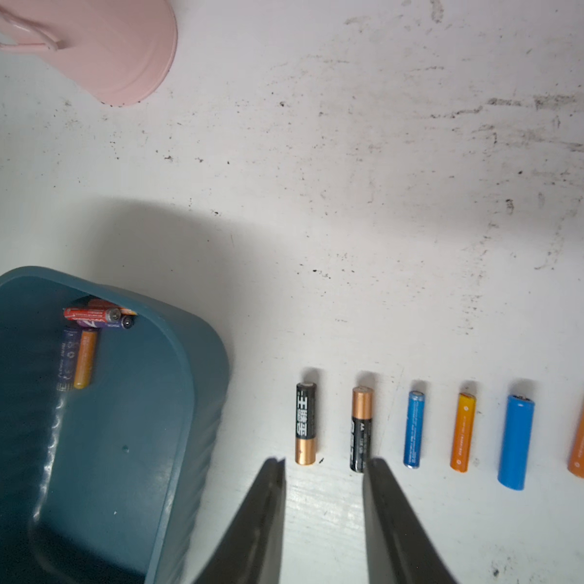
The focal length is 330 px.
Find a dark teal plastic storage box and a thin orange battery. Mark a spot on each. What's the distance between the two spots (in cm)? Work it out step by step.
Dark teal plastic storage box: pixel (70, 479), depth ≈ 26.2 cm
Thin orange battery: pixel (89, 335), depth ≈ 25.3 cm
Offset across the image ≈ 11.1 cm
Depth offset = 26.2 − 25.3 = 0.9 cm
Distance = √(offset across the image² + depth offset²) = √(11.1² + 0.9²) = 11.1 cm
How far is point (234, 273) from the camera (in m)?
0.239
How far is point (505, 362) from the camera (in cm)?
20.4
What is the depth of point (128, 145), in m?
0.258
